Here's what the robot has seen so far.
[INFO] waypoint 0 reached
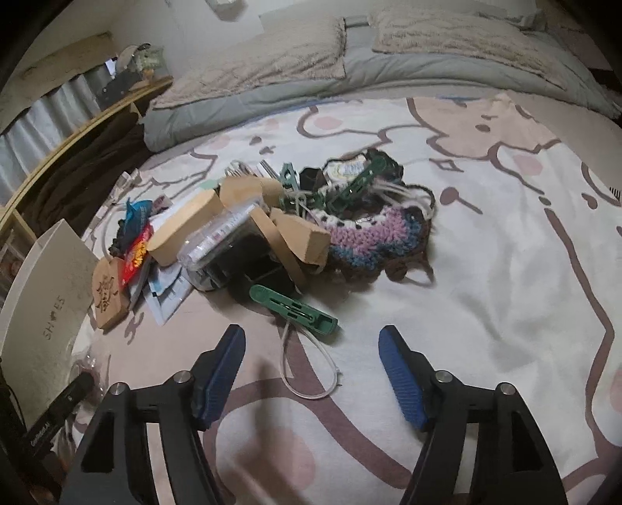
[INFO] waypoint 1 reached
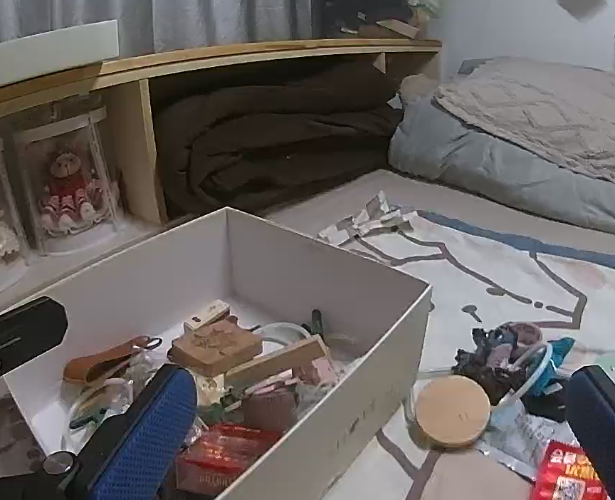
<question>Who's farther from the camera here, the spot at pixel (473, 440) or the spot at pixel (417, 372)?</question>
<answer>spot at pixel (417, 372)</answer>
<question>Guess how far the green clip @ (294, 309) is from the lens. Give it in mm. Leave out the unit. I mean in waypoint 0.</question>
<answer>129</answer>
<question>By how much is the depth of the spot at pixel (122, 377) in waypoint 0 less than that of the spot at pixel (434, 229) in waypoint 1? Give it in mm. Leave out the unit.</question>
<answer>547</answer>
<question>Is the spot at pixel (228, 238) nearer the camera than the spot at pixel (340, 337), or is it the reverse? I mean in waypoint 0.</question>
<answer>spot at pixel (340, 337)</answer>
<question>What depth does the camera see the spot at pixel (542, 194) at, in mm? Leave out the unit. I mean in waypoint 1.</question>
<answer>791</answer>
